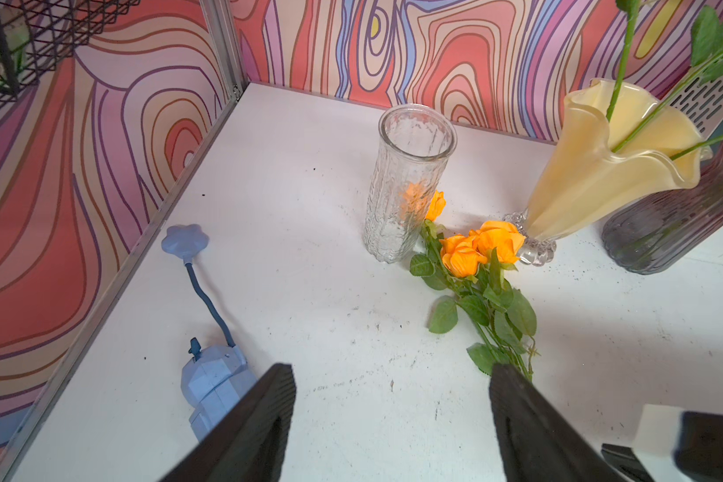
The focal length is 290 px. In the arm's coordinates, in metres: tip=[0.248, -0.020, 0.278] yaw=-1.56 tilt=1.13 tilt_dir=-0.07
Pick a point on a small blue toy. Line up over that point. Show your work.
Small blue toy: at (213, 379)
Where the gripper would land: (347, 431)
Offset right in the picture ≈ -0.127 m
Offset up in the picture ≈ 0.033 m
Picture right, in the arm's axes = (cos(yaw), sin(yaw)) = (cos(-1.56), sin(-1.56)) = (0.011, -1.000)
Picture up, in the arm's axes = (-sin(yaw), cos(yaw)) = (1.000, 0.011)
Move = offset right * picture right + offset up * picture up = -0.127 * (0.011, -1.000) + 0.033 * (1.000, 0.011) = (0.032, 0.127) m
New position = tip + move = (0.248, -0.020) + (0.032, 0.127) = (0.280, 0.107) m
Distance to move = sqrt(0.032^2 + 0.127^2) = 0.131 m
Lined up before moving (within 0.02 m)? 0.131 >= 0.02, so no
